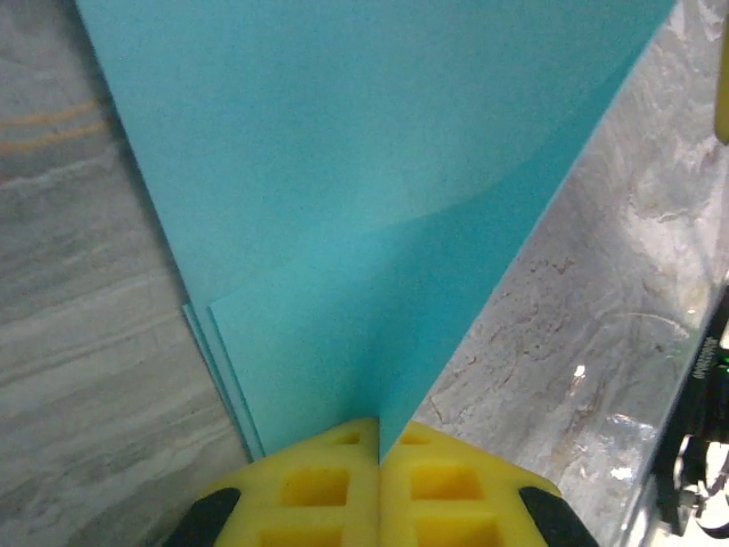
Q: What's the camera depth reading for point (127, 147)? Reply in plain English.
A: 6.4 centimeters from the camera.
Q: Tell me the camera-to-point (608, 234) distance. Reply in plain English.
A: Close to 18.5 centimeters.
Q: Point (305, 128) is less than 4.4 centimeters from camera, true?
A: no
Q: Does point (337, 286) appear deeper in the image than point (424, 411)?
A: no
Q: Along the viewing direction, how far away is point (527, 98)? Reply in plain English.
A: 13.4 centimeters, roughly.
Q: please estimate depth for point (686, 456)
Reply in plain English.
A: Depth: 26.9 centimeters.
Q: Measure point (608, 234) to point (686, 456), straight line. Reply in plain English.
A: Straight line: 17.8 centimeters.
